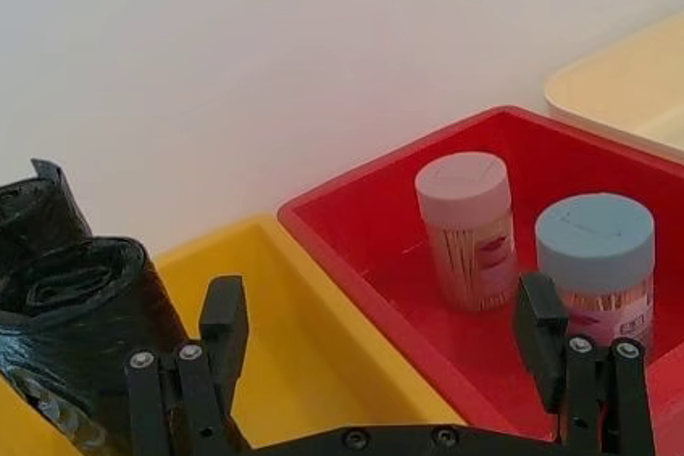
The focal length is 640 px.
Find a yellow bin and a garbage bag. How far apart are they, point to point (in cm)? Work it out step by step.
Yellow bin: at (320, 329), depth ≈ 34.8 cm
Garbage bag: at (78, 329), depth ≈ 17.5 cm
Difference across the image ≈ 5.8 cm
Depth difference = 34.8 - 17.5 = 17.3 cm
Distance = sqrt(difference across the image^2 + depth difference^2) = sqrt(5.8^2 + 17.3^2) = 18.2 cm
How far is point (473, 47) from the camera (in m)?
0.503
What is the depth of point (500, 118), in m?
0.463
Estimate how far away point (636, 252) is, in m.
0.272
